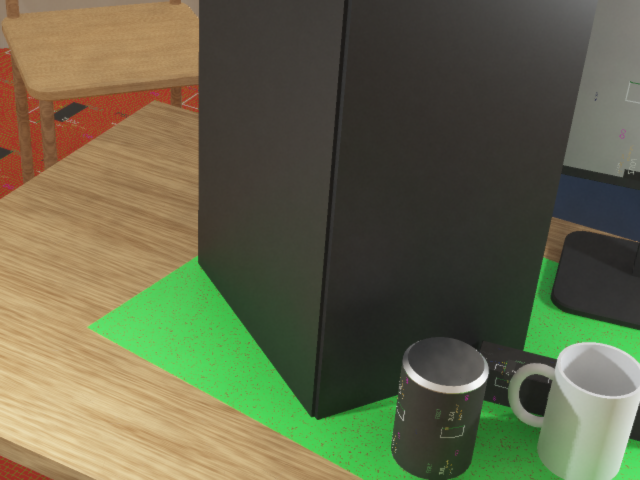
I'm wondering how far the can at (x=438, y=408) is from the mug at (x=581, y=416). About 12.7 centimetres
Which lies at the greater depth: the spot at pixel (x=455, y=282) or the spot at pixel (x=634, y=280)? The spot at pixel (x=634, y=280)
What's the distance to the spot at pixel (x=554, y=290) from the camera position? About 119.8 centimetres
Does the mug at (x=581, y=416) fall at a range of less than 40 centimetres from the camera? No
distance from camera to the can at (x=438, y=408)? About 90.4 centimetres
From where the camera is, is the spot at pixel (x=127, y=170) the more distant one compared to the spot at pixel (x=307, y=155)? Yes
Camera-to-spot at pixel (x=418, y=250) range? About 95.7 centimetres
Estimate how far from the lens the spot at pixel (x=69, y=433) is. About 97.7 centimetres
